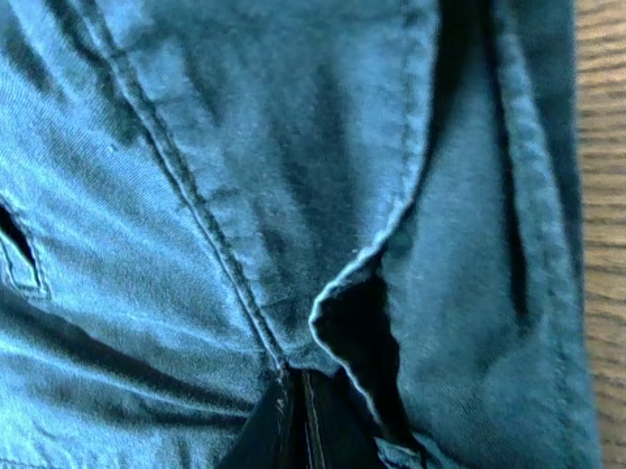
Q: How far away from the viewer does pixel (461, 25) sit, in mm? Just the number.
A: 63
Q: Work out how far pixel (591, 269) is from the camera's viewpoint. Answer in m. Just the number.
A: 0.063
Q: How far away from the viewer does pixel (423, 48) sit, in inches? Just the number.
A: 2.6
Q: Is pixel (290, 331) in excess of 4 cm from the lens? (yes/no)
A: Yes
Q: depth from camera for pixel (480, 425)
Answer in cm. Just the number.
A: 7.3
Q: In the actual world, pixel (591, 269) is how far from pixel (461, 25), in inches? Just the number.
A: 1.6
